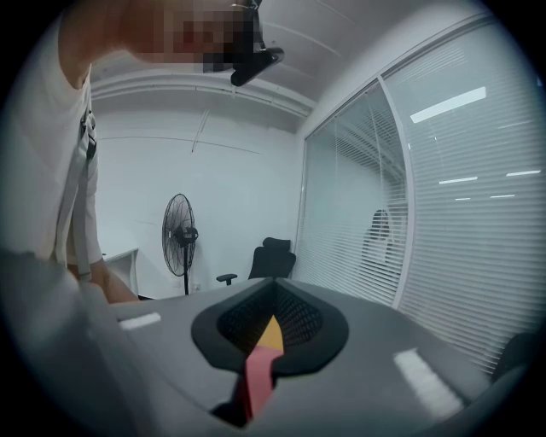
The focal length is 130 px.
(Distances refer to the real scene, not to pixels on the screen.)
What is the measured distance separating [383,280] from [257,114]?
2324mm

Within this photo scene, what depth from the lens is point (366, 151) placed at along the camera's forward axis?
679 mm

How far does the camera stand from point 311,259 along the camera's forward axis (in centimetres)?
114.9

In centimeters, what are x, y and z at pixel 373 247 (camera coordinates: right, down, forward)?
(56.4, 17.5, 62.0)

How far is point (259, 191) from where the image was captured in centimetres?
160.8

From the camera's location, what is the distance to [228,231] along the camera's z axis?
1.478m

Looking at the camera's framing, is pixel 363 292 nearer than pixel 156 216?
Yes

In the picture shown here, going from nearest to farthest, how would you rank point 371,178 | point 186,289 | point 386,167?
point 386,167 → point 371,178 → point 186,289

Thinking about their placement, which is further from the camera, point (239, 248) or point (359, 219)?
point (239, 248)

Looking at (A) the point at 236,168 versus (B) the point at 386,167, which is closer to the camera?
(B) the point at 386,167

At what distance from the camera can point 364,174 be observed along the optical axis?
70.1 centimetres

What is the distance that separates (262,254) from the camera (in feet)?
4.935

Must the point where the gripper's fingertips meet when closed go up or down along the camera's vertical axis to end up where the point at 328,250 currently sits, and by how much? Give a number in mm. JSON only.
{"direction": "down", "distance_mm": 219}

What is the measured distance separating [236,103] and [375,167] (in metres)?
2.042

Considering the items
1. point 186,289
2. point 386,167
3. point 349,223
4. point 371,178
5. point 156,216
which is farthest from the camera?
point 156,216

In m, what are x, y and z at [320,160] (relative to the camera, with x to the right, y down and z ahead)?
(0.443, -0.542, 1.145)

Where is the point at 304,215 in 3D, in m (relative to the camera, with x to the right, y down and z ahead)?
(0.325, -0.009, 1.340)

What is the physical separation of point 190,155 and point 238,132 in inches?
27.45

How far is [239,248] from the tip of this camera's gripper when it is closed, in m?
1.504

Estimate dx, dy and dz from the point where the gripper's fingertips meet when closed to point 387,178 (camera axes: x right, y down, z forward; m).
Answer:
(0.627, -0.258, 0.450)

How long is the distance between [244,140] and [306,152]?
0.843 metres

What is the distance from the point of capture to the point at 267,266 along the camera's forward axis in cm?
141.0

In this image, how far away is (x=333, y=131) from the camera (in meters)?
0.959

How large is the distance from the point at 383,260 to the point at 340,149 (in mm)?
842

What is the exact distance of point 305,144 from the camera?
139.9 cm

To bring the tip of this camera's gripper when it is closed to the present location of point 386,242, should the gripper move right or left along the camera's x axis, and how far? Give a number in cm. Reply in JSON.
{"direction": "right", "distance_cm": 59.9}

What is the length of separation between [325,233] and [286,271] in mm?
626
